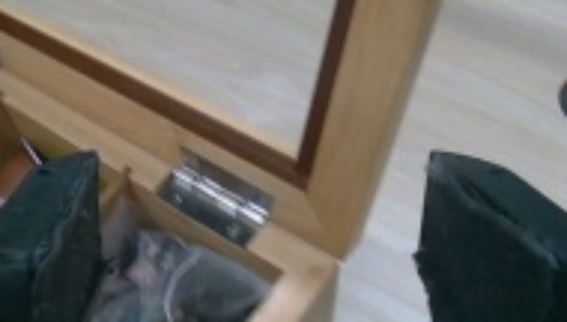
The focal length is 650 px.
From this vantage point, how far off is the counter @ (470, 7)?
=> Somewhere near 0.384 meters.
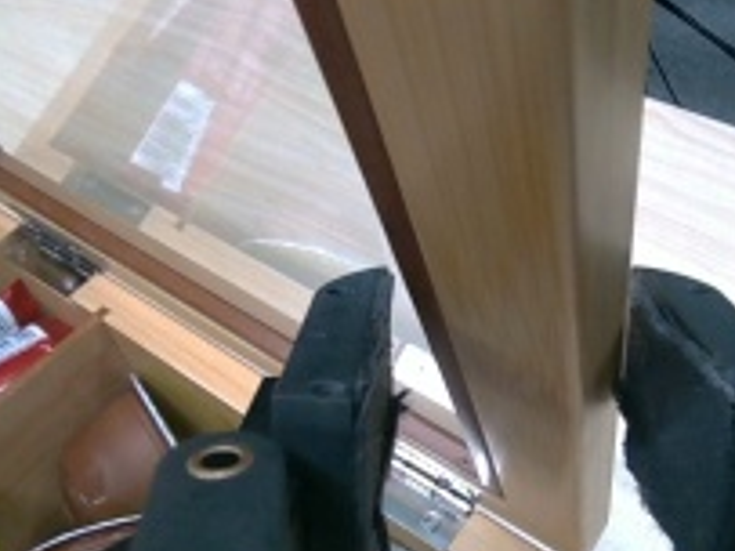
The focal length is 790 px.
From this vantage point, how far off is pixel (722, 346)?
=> Somewhere near 0.077 meters.
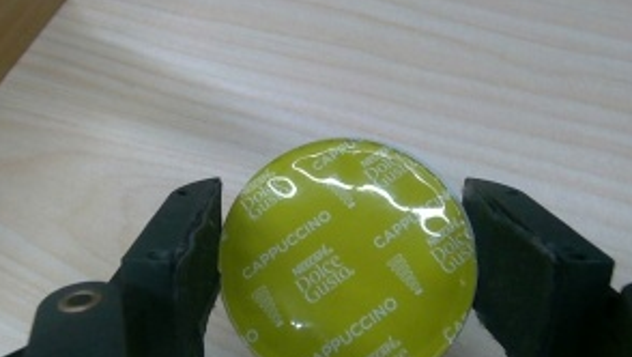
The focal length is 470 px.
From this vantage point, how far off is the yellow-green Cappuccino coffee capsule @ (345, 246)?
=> Somewhere near 0.081 meters.
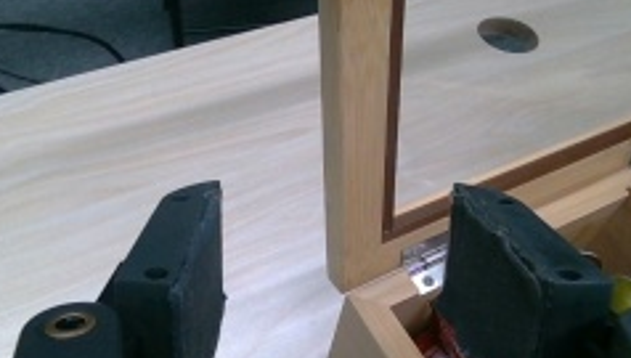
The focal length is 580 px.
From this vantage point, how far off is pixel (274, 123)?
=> Somewhere near 0.387 meters.
